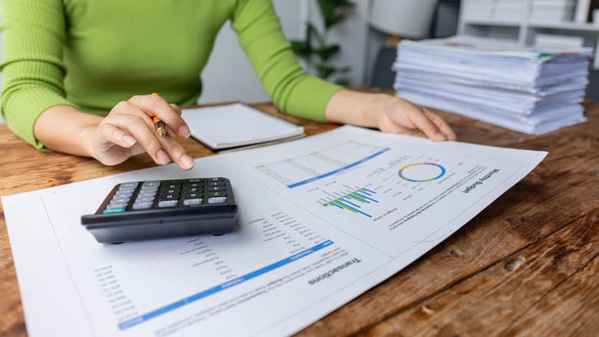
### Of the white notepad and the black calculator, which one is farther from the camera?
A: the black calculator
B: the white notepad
B

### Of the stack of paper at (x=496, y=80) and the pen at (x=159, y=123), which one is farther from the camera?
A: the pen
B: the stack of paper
B

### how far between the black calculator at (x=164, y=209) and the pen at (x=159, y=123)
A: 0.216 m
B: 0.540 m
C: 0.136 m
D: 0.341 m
C

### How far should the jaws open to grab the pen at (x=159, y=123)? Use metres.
0.010 m

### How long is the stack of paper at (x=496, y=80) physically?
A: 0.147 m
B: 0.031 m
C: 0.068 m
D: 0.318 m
D

